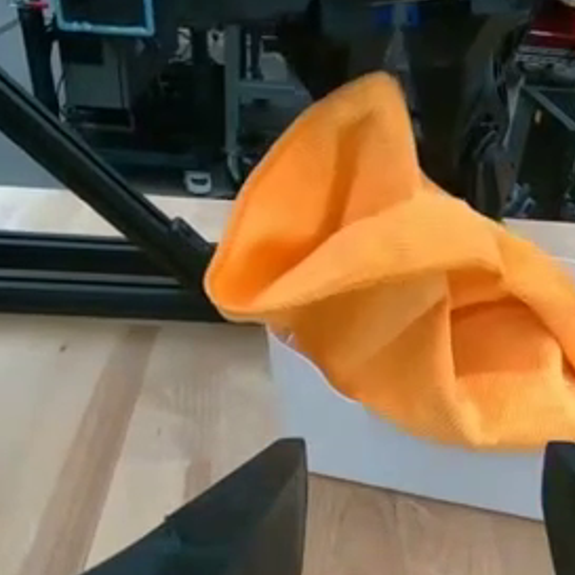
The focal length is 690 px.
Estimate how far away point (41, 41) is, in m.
2.215
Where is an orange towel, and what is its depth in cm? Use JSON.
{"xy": [430, 310], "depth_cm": 27.9}
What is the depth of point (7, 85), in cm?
35.5
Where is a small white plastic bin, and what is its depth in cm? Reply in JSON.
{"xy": [359, 449], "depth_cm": 32.8}
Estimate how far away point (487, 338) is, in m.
0.332
